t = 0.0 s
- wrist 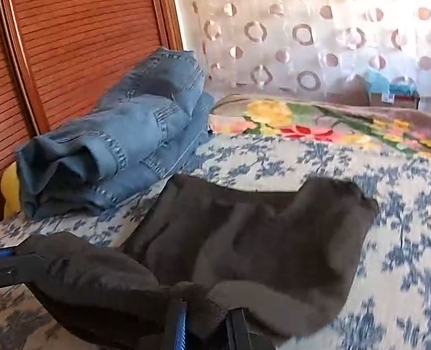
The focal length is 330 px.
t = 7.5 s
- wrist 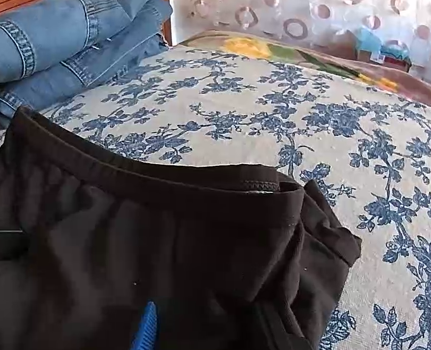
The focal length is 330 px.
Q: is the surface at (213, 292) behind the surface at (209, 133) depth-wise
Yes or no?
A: no
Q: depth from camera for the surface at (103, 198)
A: The surface at (103, 198) sits about 15.8cm away.
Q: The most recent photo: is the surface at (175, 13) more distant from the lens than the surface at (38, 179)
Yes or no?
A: yes
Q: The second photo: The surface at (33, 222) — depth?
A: The surface at (33, 222) sits about 15.5cm away.
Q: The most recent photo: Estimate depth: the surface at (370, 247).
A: About 16.2cm from the camera.
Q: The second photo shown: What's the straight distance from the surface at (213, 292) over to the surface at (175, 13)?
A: 246.5cm or so.
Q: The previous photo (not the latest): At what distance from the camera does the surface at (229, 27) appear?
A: The camera is 217.2cm from the surface at (229, 27).
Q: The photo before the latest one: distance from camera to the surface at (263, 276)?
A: It's roughly 24.3cm from the lens.
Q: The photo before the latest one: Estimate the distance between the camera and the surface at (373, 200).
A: The surface at (373, 200) sits about 28.6cm away.
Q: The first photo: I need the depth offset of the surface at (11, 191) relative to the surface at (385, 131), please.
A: I'd say -44.1cm.
